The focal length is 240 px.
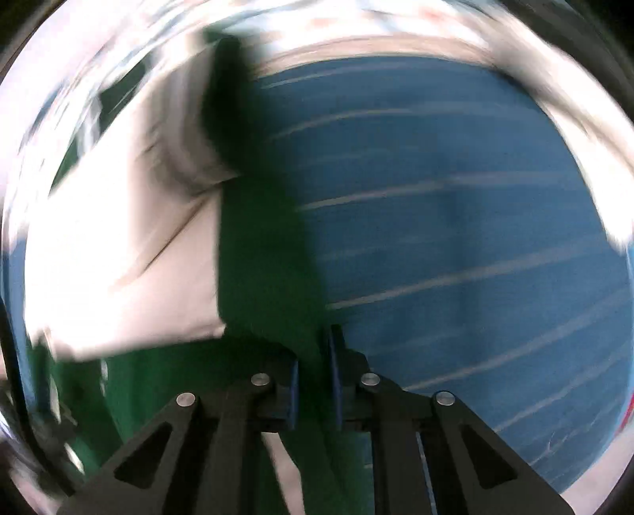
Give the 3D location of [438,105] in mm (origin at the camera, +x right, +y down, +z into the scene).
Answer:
(91, -125, 140)

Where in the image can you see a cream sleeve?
(131, 254)

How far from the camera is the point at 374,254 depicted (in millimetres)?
142

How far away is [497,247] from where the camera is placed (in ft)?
0.437

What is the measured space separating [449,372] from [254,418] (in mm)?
125

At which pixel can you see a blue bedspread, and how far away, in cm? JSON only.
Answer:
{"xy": [456, 238], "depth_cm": 13.7}

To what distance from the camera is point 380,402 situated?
0.068 meters

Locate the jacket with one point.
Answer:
(262, 258)

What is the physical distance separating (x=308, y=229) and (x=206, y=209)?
6.5 centimetres

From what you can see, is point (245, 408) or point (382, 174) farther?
point (382, 174)

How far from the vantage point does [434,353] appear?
0.442 ft

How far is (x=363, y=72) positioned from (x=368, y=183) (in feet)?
0.339

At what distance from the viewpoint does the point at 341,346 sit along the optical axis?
10.3 cm

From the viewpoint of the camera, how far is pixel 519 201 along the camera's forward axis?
13.2cm

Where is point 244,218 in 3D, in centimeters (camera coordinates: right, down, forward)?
(-4.3, -3.1, 13.9)

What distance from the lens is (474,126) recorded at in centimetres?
13.7

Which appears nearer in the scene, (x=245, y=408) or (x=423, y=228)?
(x=245, y=408)

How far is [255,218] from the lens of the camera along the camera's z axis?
0.139 m

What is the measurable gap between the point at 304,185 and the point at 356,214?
0.037m
